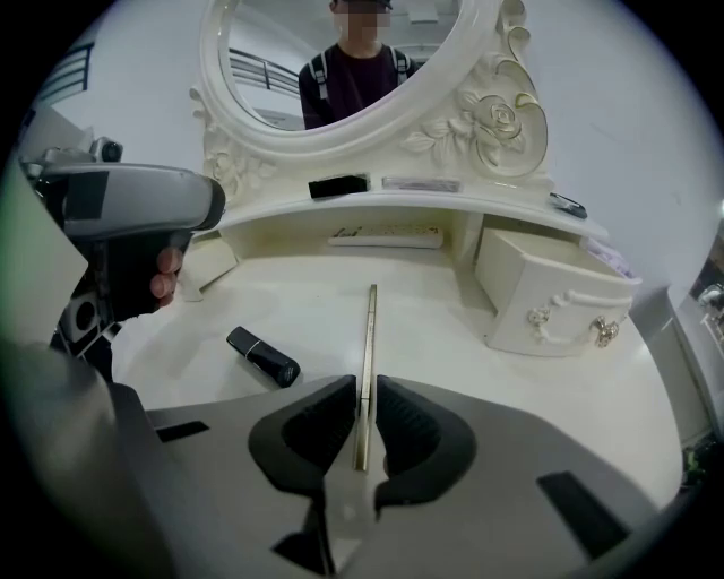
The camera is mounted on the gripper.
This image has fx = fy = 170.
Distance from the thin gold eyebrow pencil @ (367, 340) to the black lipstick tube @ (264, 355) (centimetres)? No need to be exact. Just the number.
8
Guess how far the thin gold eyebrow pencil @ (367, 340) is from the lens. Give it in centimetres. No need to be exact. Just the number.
14
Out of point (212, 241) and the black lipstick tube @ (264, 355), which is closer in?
black lipstick tube @ (264, 355)
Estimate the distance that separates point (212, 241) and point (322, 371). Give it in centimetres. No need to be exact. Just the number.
33
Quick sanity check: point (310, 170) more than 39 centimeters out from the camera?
no
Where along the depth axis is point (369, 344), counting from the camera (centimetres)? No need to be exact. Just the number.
14
